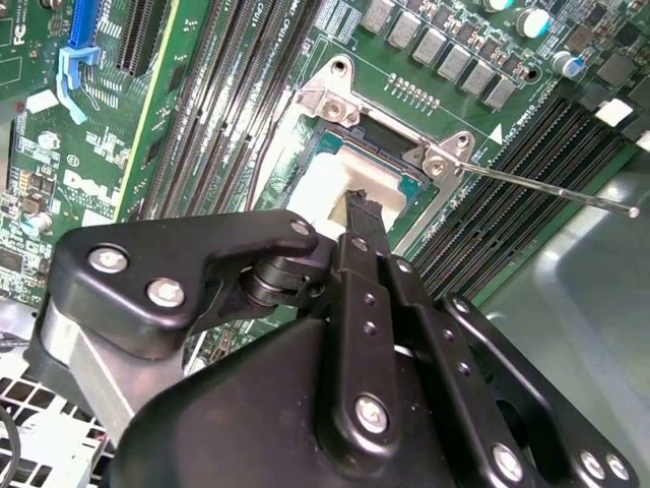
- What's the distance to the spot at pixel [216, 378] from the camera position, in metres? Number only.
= 0.064
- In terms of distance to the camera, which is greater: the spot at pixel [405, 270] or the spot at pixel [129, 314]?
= spot at pixel [405, 270]
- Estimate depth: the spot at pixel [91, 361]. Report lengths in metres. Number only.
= 0.068
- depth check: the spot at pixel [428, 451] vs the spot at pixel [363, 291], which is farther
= spot at pixel [363, 291]
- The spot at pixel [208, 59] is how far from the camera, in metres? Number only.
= 0.144
